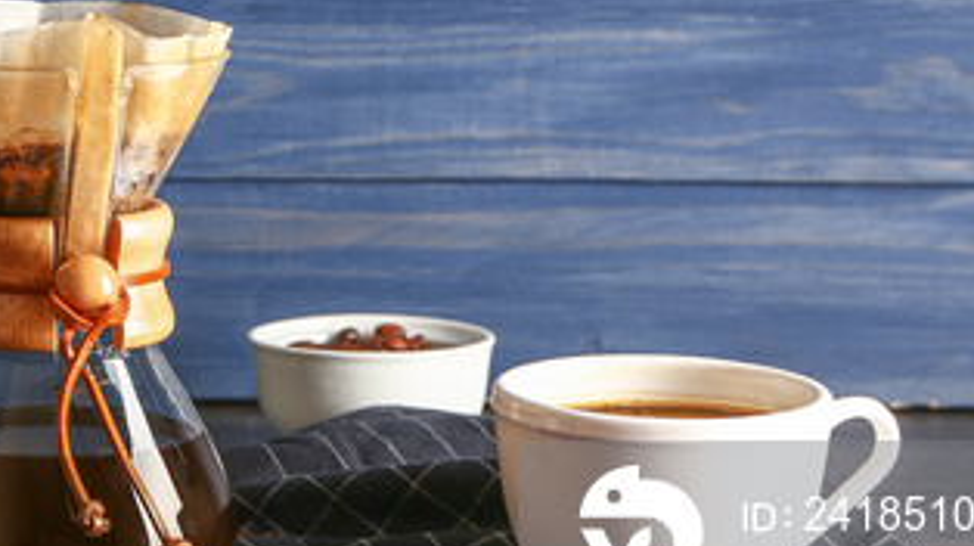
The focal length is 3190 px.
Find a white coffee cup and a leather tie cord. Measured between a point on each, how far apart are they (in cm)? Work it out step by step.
White coffee cup: pixel (674, 485), depth ≈ 111.0 cm
Leather tie cord: pixel (75, 370), depth ≈ 111.4 cm
Difference in the image plane ≈ 21.2 cm
Depth difference = 111.4 − 111.0 = 0.4 cm
Distance = √(difference in the image plane² + depth difference²) = √(21.2² + 0.4²) = 21.2 cm
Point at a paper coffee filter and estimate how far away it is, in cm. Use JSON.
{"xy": [35, 91], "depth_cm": 111.1}
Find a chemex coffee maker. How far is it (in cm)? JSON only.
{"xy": [57, 311], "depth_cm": 112.3}
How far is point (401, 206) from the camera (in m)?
1.617
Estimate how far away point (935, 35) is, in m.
1.595
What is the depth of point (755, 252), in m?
1.614
